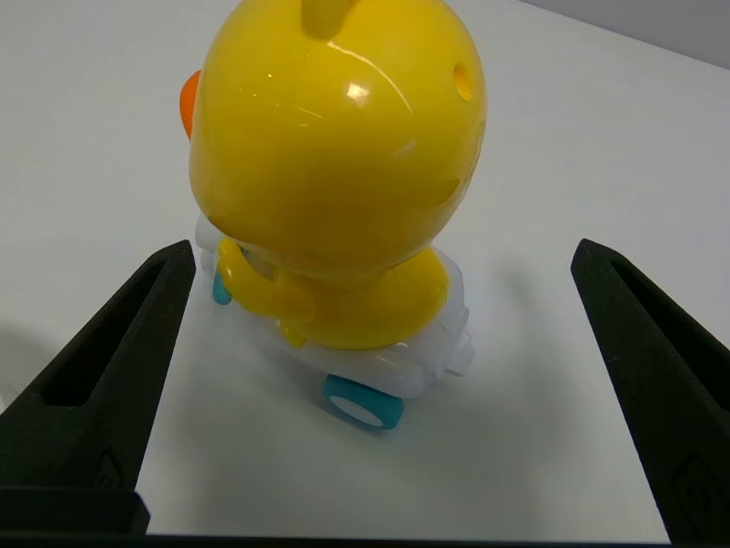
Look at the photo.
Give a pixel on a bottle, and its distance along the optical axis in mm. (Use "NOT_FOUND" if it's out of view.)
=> NOT_FOUND
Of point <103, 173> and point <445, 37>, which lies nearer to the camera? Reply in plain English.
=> Point <445, 37>, I think.
